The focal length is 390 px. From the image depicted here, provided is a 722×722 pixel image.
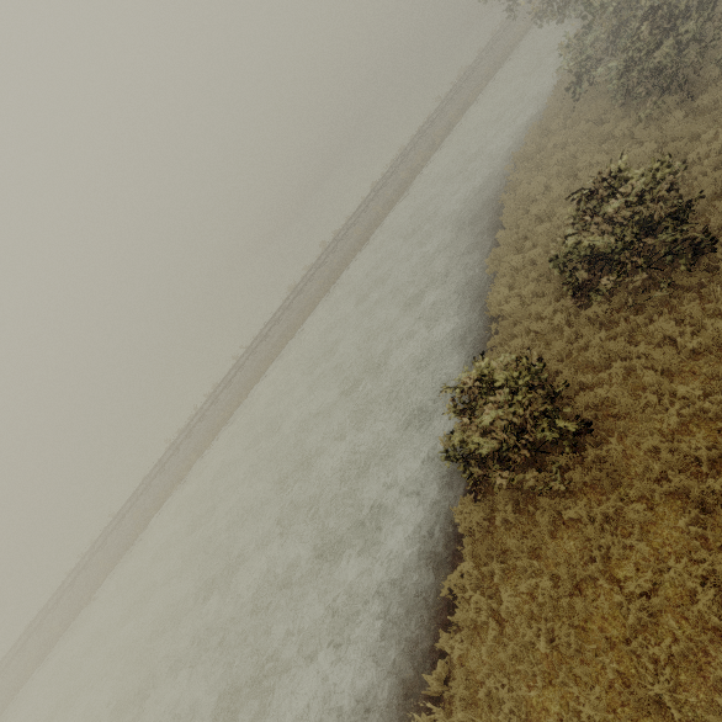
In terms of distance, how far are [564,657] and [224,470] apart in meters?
19.1

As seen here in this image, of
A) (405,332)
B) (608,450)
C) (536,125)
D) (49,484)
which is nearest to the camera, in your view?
(608,450)

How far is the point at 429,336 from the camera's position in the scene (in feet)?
52.4

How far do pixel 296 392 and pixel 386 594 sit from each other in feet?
43.0

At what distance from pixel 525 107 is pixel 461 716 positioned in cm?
2820

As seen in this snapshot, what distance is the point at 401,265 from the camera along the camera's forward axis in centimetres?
2217

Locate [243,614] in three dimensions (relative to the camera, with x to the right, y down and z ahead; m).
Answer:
(-4.13, 8.83, 13.96)

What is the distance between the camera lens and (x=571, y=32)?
25.6 m

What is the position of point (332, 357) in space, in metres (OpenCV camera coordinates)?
(-1.60, -0.18, 21.41)

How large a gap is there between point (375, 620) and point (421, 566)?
72.3 inches

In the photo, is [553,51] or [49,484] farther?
[49,484]

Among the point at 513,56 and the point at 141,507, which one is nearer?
the point at 141,507

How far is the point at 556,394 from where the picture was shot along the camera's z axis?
325 inches

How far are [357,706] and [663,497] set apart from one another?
26.2 feet

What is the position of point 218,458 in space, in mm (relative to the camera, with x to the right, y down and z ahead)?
(-8664, 5925, 24051)

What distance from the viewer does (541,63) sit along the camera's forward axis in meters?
26.2

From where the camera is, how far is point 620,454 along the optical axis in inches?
320

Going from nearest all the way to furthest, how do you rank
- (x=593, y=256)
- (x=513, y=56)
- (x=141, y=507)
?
(x=593, y=256), (x=141, y=507), (x=513, y=56)

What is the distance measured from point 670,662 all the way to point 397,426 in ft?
29.5
